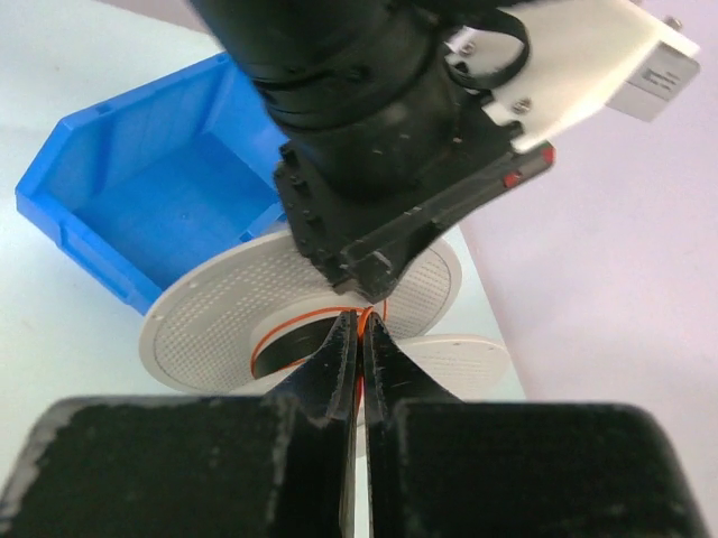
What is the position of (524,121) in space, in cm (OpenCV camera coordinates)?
(5.6, -5.3, 15.3)

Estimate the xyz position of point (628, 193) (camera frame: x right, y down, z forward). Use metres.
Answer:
(0.315, -0.094, 0.518)

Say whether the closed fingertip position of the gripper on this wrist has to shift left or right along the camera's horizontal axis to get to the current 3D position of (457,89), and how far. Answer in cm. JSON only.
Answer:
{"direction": "right", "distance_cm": 3.6}

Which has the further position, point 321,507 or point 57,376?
point 57,376

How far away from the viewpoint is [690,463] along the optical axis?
475 mm

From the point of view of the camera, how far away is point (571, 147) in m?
0.572

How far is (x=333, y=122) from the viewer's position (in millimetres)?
131

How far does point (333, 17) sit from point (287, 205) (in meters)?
0.087

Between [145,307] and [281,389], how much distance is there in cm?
30.6

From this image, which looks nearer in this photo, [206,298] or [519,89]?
[519,89]

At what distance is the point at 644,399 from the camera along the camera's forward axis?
0.510 meters

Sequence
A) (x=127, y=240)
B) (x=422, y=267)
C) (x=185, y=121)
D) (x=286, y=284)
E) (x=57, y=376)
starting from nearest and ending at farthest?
(x=286, y=284)
(x=422, y=267)
(x=57, y=376)
(x=127, y=240)
(x=185, y=121)

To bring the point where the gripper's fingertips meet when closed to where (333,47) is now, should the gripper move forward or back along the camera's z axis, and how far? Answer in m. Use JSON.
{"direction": "back", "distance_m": 0.040}

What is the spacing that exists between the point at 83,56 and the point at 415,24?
19.18 inches

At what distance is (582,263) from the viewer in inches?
22.16

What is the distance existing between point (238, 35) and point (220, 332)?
17.0cm

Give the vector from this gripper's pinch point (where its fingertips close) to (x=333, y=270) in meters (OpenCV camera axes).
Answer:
(-0.010, -0.017, 0.016)

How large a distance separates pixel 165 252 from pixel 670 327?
54.4 centimetres

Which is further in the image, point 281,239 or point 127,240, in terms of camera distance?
point 127,240

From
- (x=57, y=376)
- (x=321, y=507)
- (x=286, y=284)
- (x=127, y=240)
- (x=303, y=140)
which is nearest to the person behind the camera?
(x=321, y=507)

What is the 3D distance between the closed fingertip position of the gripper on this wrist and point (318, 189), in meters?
0.055

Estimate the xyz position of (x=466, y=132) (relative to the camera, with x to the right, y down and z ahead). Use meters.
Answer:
(0.036, -0.050, 0.157)

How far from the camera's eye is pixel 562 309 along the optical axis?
58.6 cm

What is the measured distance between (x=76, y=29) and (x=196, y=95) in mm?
184

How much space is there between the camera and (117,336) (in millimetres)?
363

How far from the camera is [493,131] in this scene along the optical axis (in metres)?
0.153

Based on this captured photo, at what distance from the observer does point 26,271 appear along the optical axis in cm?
34.7
